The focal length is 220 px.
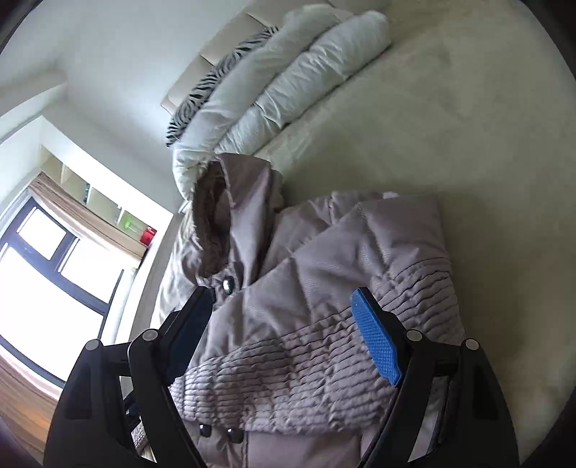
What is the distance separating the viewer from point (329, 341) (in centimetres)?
13.9

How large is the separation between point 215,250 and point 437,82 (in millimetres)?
477

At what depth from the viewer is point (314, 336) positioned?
0.149 metres

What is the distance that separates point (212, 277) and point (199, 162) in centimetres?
57.2

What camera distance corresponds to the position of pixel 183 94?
49.73 inches

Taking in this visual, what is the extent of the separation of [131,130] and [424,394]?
2222 mm

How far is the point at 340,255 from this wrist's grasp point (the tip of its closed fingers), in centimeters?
5.9

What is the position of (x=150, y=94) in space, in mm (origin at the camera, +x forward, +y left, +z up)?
(1304, 1040, 1094)

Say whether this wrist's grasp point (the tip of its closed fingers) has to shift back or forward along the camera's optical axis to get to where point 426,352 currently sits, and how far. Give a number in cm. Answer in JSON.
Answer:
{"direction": "back", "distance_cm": 7.2}

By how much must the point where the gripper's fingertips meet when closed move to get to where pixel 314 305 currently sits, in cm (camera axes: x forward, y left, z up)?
(3.4, -2.4, -2.0)

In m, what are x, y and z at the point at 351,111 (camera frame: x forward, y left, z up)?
(0.374, -0.138, 0.235)

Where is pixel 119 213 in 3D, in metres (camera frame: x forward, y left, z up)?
(1.808, 1.619, 0.188)

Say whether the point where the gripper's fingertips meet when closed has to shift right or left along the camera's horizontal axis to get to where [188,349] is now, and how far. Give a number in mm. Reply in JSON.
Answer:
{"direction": "left", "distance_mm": 39}

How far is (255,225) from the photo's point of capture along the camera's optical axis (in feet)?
0.848

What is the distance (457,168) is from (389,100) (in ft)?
0.694

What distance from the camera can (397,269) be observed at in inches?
4.93

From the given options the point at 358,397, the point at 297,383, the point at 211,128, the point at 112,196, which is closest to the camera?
the point at 358,397

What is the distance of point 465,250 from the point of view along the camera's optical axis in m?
0.125

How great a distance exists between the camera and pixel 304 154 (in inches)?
16.47

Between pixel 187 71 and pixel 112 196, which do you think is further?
pixel 112 196

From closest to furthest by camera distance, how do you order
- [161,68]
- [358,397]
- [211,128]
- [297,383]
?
[358,397]
[297,383]
[211,128]
[161,68]

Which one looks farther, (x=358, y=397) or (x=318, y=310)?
(x=318, y=310)

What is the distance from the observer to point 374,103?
1.074 feet

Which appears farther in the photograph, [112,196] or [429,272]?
[112,196]

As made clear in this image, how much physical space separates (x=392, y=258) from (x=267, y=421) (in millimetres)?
162

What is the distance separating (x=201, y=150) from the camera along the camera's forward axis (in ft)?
2.315
